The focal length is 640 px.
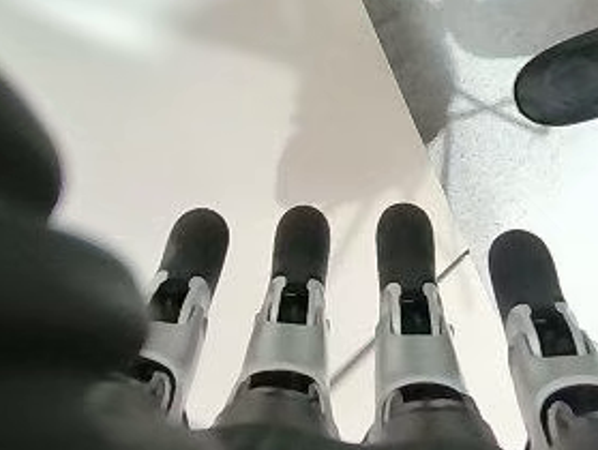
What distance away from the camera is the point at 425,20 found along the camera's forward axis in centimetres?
53.4

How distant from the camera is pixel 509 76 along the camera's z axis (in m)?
0.515

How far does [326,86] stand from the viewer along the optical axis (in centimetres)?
35.2

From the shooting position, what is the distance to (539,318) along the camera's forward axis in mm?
106

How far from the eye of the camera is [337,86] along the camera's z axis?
367mm

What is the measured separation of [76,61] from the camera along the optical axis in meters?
0.186

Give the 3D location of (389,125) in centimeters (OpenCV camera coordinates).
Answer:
(5.9, -6.7, 42.2)

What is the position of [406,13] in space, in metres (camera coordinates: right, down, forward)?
(0.090, -0.179, 0.539)

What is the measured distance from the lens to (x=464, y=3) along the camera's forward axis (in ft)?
1.717

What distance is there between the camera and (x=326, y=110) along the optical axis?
34.0cm

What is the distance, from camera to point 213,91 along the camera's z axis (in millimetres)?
247

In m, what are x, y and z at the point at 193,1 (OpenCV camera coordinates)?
(-0.043, -0.092, 0.261)
